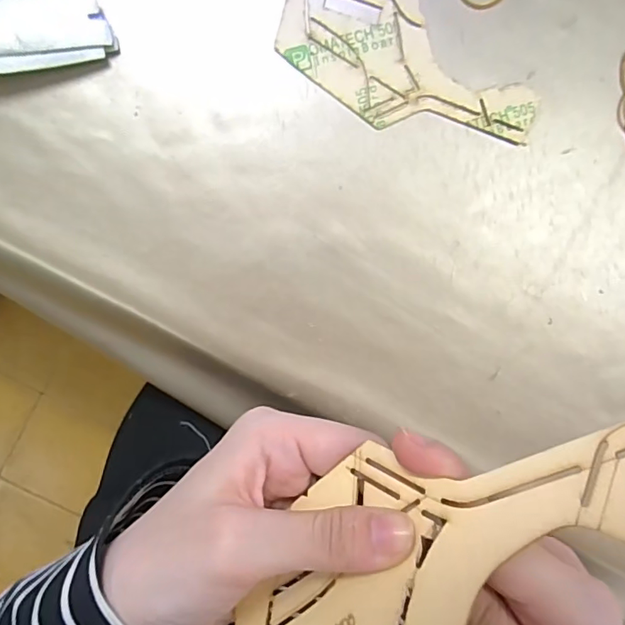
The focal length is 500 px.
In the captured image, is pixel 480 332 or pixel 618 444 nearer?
pixel 618 444

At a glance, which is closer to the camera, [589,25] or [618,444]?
[618,444]

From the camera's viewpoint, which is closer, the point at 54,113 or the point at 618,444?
the point at 618,444

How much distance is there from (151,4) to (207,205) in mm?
121

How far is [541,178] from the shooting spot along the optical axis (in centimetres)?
32.3

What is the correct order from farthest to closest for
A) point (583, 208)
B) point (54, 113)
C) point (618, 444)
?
point (583, 208)
point (54, 113)
point (618, 444)

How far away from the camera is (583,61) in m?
0.317

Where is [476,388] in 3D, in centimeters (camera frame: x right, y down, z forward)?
(10.8, 5.0, 33.1)

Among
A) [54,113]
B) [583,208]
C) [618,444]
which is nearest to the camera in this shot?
[618,444]

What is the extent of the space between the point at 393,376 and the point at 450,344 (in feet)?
0.140

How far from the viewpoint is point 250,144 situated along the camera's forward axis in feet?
1.005

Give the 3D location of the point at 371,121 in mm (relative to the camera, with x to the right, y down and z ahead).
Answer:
(36, -118, 311)

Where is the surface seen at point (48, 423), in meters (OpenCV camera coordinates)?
(-0.547, 0.229, 1.025)

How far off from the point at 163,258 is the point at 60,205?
0.225 ft

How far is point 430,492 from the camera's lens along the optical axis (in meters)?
0.158

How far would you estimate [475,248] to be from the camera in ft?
1.051

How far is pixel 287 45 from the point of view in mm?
302

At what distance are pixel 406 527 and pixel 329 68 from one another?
262 mm

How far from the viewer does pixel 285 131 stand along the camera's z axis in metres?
0.308

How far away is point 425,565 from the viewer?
150 mm

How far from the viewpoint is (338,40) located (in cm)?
30.3

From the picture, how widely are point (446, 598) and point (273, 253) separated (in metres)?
0.216

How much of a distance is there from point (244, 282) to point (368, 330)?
85 mm
